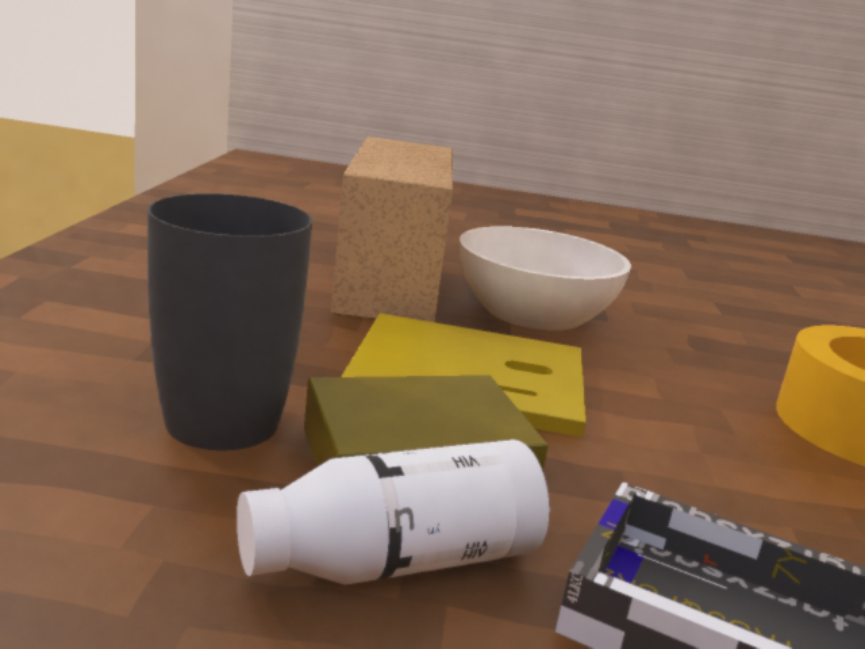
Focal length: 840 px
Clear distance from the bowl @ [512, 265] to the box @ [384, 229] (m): 0.012 m
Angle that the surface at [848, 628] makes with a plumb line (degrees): 89°
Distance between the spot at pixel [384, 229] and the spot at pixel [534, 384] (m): 0.154 m
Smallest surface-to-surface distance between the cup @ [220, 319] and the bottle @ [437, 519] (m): 0.072 m
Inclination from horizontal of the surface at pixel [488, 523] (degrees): 76°
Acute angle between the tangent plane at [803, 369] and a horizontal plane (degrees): 90°
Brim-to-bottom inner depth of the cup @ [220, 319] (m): 0.104 m
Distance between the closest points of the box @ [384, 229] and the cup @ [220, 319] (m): 0.139 m
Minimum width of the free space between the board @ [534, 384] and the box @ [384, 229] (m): 0.012 m
